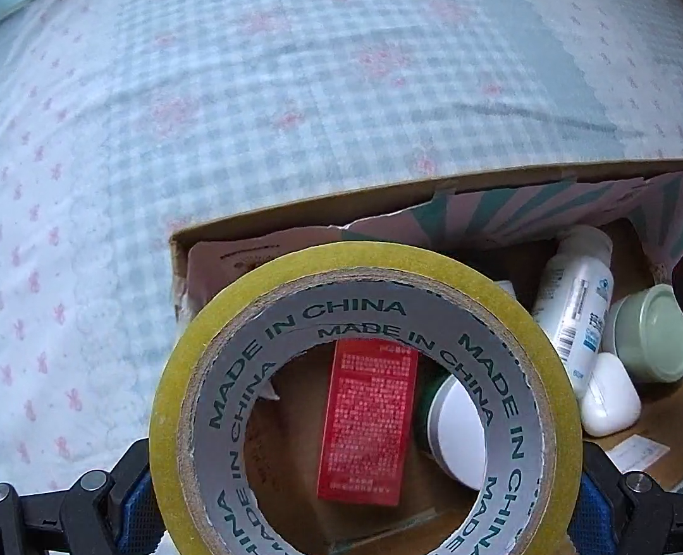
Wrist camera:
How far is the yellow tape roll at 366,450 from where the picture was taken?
Depth: 0.166m.

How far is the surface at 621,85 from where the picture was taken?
Depth: 0.281m.

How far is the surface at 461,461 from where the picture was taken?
Depth: 0.156m.

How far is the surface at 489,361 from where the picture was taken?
Depth: 0.088m.

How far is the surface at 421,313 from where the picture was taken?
Depth: 0.092m.

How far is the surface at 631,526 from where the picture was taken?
Depth: 0.048m.

